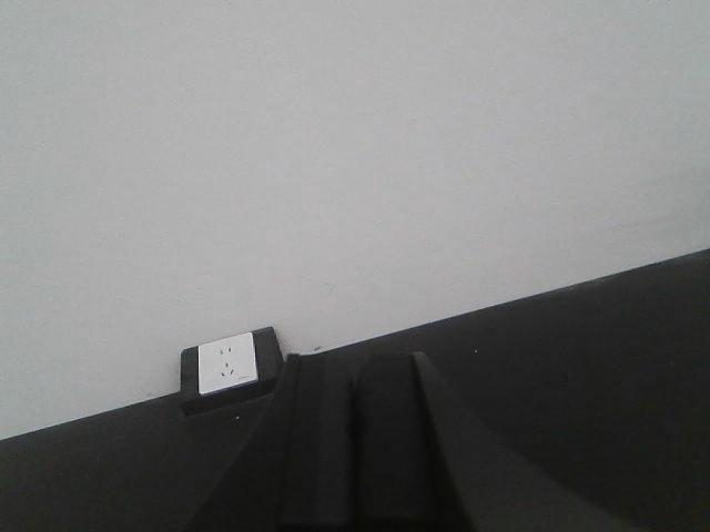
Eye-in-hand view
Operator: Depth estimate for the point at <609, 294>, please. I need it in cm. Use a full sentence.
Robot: The distance from the camera to the point at <609, 294> is 84.1 cm.
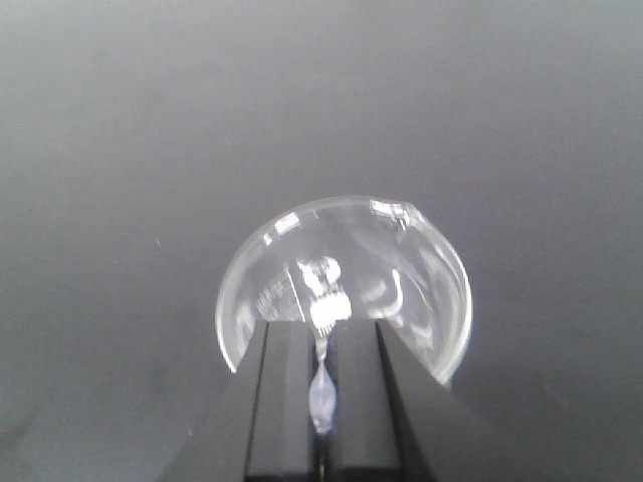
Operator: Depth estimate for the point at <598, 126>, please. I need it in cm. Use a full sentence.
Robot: The distance from the camera to the point at <598, 126> is 32.0 cm.
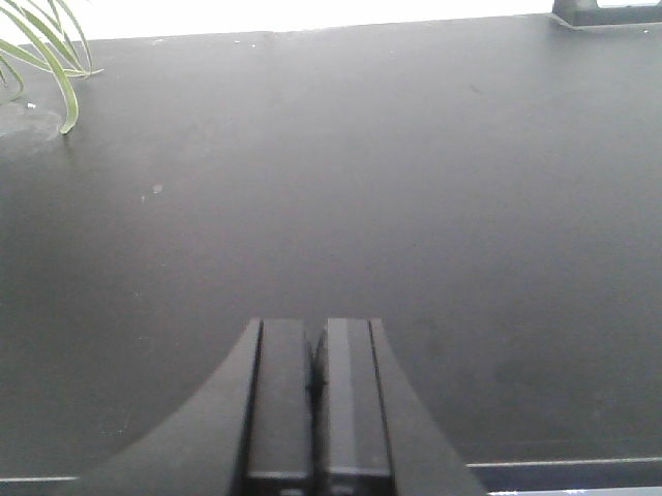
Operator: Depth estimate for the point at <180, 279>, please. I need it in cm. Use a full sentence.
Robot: The distance from the camera to the point at <180, 279> is 34.8 cm.
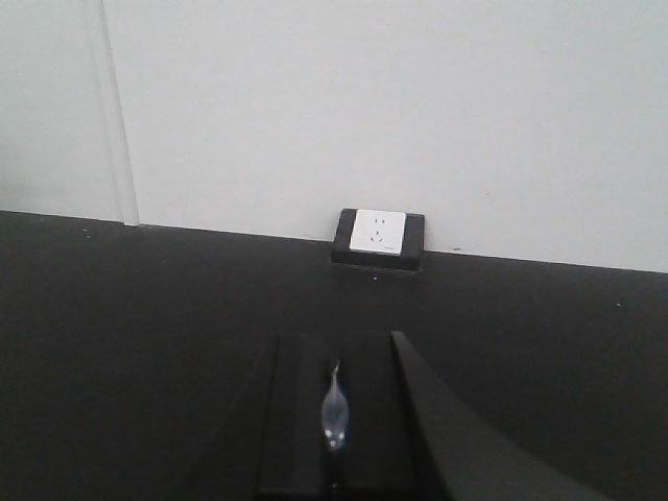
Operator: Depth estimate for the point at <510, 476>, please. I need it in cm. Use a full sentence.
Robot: The distance from the camera to the point at <510, 476> is 6.9 cm.
